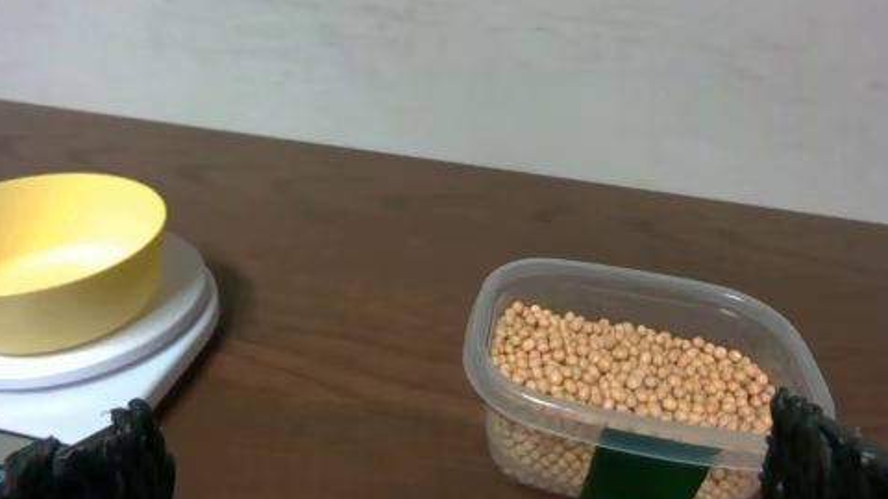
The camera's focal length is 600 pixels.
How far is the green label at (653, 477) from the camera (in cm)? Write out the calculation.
Physical size ≈ 4.5 cm
Edge pixels: (595, 457), (694, 492)
Apparent size = sqrt((694 - 595)^2 + (492 - 457)^2) = 105 px
Depth = focal length * physical size / apparent size = 600 * 4.5 / 105 = 25.7 cm
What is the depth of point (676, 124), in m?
0.574
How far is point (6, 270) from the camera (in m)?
0.330
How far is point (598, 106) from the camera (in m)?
0.576
